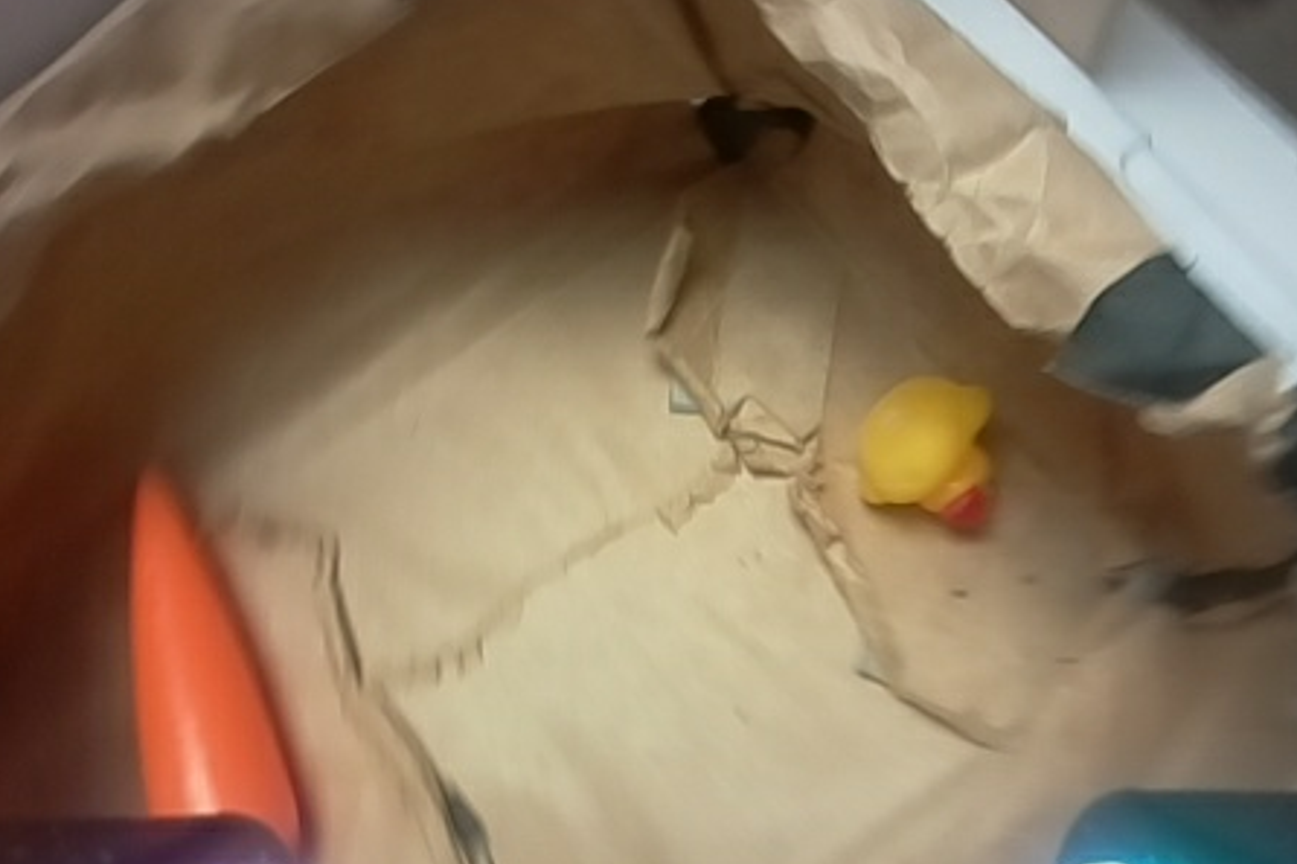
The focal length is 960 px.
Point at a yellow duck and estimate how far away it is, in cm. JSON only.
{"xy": [923, 458], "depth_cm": 20.9}
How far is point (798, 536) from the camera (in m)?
0.231
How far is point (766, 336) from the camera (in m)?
0.243
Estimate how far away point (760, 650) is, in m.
0.226
